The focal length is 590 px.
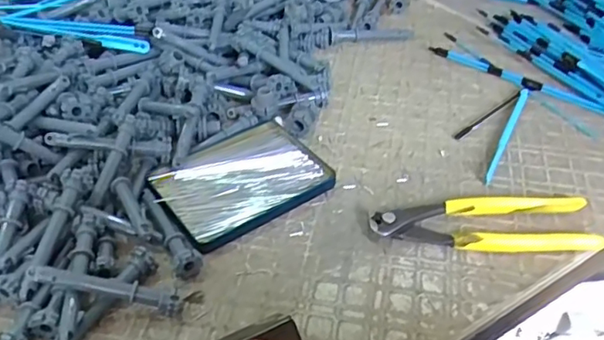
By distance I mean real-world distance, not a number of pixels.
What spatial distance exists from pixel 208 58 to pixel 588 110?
36.2cm

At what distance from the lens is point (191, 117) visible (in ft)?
1.658

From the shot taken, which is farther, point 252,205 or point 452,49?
point 452,49

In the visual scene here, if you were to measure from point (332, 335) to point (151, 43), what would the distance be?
344mm

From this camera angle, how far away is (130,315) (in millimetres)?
390

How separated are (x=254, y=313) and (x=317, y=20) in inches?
14.89

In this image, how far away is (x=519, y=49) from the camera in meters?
0.628

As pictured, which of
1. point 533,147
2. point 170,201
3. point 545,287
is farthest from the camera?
point 533,147

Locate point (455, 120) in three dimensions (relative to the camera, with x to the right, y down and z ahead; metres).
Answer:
(0.142, -0.046, 0.549)

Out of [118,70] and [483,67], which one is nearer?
[118,70]

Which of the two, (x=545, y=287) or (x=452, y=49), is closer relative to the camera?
(x=545, y=287)

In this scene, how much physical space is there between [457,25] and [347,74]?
167mm

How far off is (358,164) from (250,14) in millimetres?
226

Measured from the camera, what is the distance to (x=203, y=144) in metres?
0.509

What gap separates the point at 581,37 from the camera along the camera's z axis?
647mm

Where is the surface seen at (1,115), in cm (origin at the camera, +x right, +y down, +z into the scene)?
(-23.8, -4.3, 46.7)

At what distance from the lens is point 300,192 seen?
1.548ft

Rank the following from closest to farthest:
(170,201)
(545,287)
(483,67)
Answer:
(545,287) < (170,201) < (483,67)

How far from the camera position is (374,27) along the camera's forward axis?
663 millimetres

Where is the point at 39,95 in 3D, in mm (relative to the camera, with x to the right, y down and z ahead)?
(-215, -61, 484)

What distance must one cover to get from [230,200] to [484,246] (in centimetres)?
19.6

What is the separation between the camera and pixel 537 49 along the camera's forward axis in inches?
24.43

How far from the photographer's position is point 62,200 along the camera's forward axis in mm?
421
